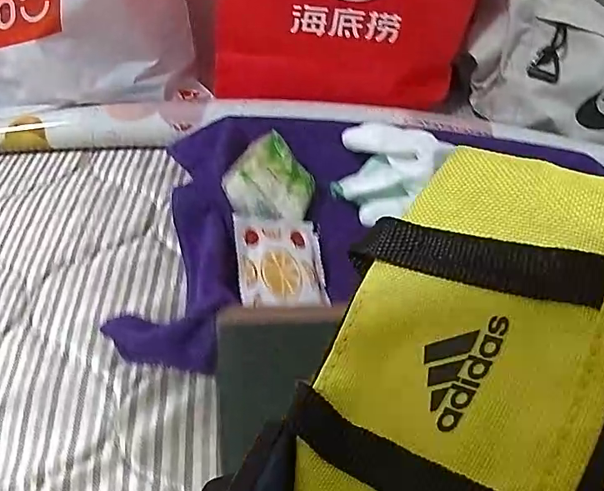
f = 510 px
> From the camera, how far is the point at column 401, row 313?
The point at column 401, row 313 sits about 0.101m away.
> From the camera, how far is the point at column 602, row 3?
The point at column 602, row 3 sits about 0.410m away.
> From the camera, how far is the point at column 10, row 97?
The point at column 10, row 97 sits about 0.375m away.
